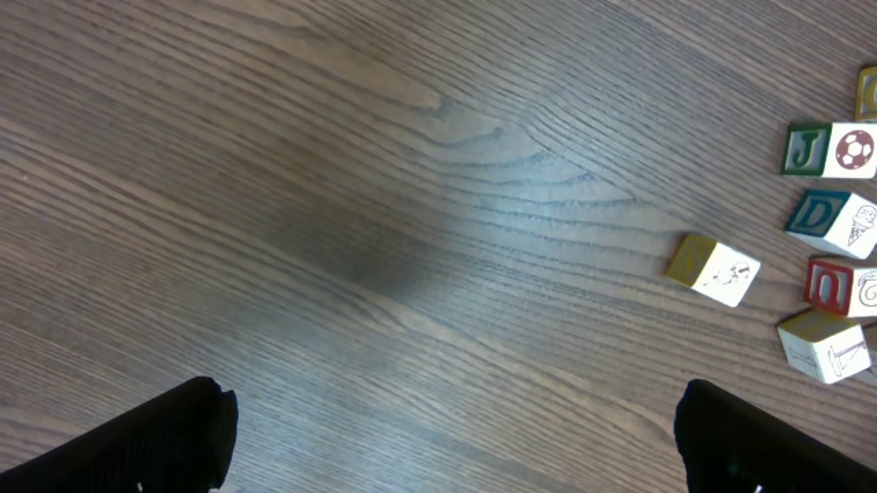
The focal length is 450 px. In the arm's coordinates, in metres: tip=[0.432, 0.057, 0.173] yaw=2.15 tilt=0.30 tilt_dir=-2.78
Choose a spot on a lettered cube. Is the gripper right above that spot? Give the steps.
Lettered cube: pixel (842, 278)
Going straight down, the gripper lands at: (418, 254)
Gap right in the picture ≈ 0.254 m
Gap up in the picture ≈ -0.010 m
Picture right, in the arm's axes = (cos(yaw), sin(yaw)) = (cos(2.15), sin(2.15)) = (-0.547, 0.837)
Picture up, in the arm's axes = (-sin(yaw), cos(yaw)) = (-0.837, -0.547)
Move = gap right × picture right + gap up × picture up = 0.254 × (-0.547, 0.837) + (-0.010) × (-0.837, -0.547) = (-0.131, 0.218) m
New position = tip + move = (0.432, 0.057) + (-0.131, 0.218) = (0.301, 0.275) m
Distance to move = √((-0.131)² + 0.218²) = 0.254 m
Lined up (within 0.02 m)? 0.254 ≥ 0.02, so no
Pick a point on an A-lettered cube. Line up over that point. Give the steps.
A-lettered cube: pixel (820, 336)
Going straight down, the gripper lands at: (418, 254)
Gap right in the picture ≈ 0.243 m
Gap up in the picture ≈ -0.044 m
Picture right, in the arm's axes = (cos(yaw), sin(yaw)) = (cos(2.15), sin(2.15)) = (-0.547, 0.837)
Picture up, in the arm's axes = (-sin(yaw), cos(yaw)) = (-0.837, -0.547)
Move = gap right × picture right + gap up × picture up = 0.243 × (-0.547, 0.837) + (-0.044) × (-0.837, -0.547) = (-0.096, 0.227) m
New position = tip + move = (0.432, 0.057) + (-0.096, 0.227) = (0.336, 0.284) m
Distance to move = √((-0.096)² + 0.227²) = 0.246 m
Already lined up (within 0.02 m)? 0.246 ≥ 0.02, so no
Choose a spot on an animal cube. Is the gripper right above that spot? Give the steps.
Animal cube: pixel (710, 267)
Going straight down, the gripper lands at: (418, 254)
Gap right in the picture ≈ 0.166 m
Gap up in the picture ≈ -0.001 m
Picture right, in the arm's axes = (cos(yaw), sin(yaw)) = (cos(2.15), sin(2.15)) = (-0.547, 0.837)
Picture up, in the arm's axes = (-sin(yaw), cos(yaw)) = (-0.837, -0.547)
Move = gap right × picture right + gap up × picture up = 0.166 × (-0.547, 0.837) + (-0.001) × (-0.837, -0.547) = (-0.090, 0.139) m
New position = tip + move = (0.432, 0.057) + (-0.090, 0.139) = (0.342, 0.196) m
Distance to move = √((-0.090)² + 0.139²) = 0.166 m
Lined up (within 0.02 m)? 0.166 ≥ 0.02, so no
